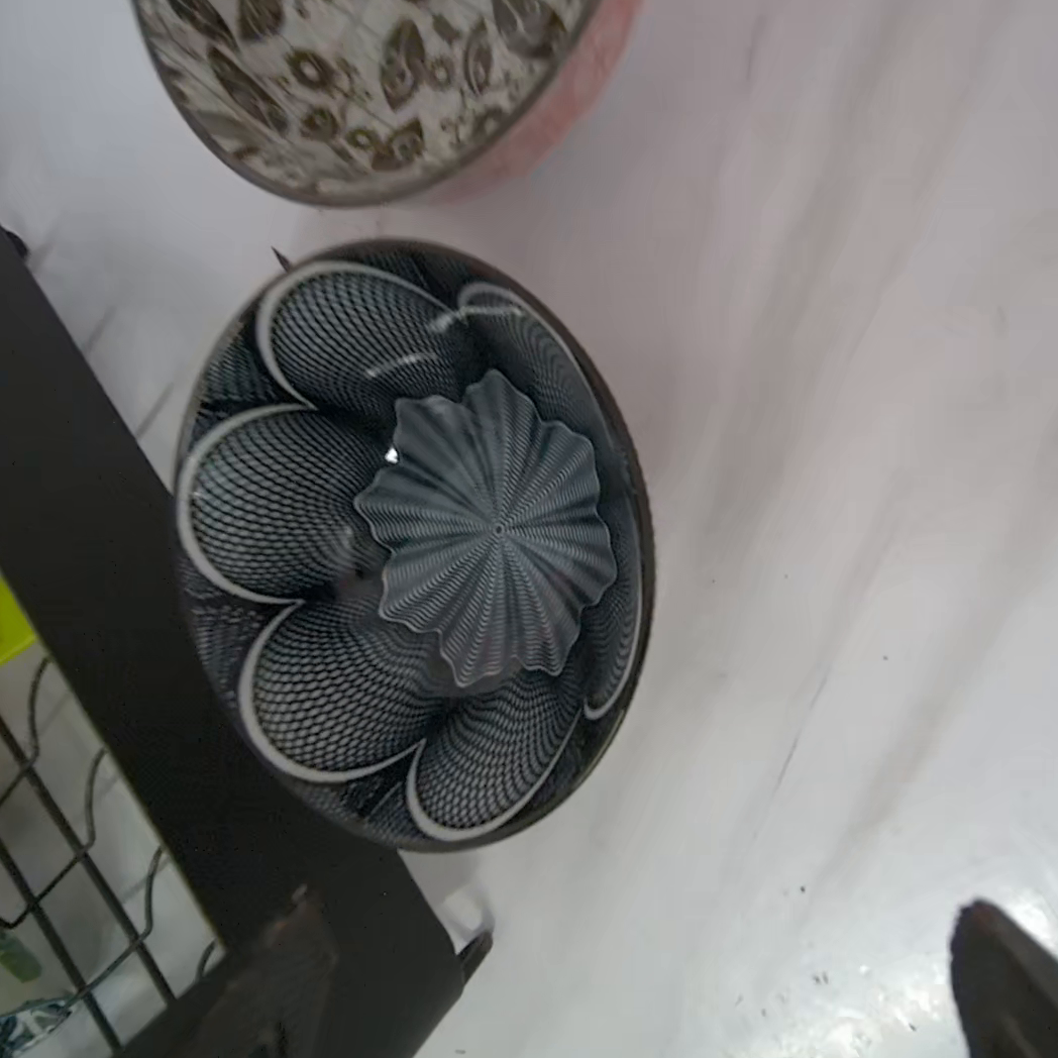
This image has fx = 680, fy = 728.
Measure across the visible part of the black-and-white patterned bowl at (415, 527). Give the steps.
Physical size ~ 11.4 cm
Edges: (404, 241), (423, 849)
Size in the image = sqrt((423 - 404)**2 + (849 - 241)**2) = 608 px
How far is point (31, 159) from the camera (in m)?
0.235
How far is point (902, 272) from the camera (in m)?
0.152
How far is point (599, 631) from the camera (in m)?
0.159
